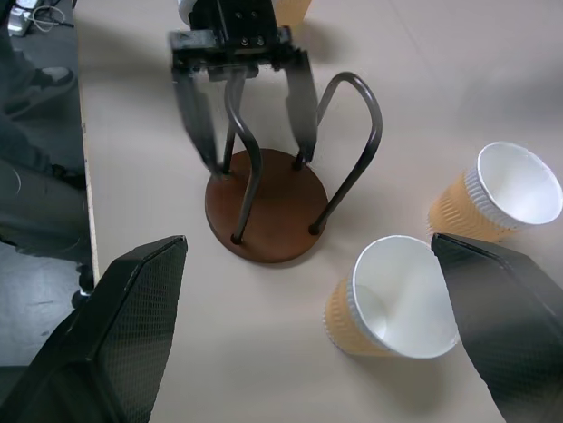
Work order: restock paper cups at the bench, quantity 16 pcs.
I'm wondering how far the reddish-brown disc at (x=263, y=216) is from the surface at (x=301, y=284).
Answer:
~6.4 cm.
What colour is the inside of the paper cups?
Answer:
white
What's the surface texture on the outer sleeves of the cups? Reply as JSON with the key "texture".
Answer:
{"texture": "ridged"}
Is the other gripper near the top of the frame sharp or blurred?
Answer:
It's blurred, especially around its fingers.
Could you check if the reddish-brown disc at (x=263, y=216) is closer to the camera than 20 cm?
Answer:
No.
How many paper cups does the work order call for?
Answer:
The work order calls for 16 pcs.
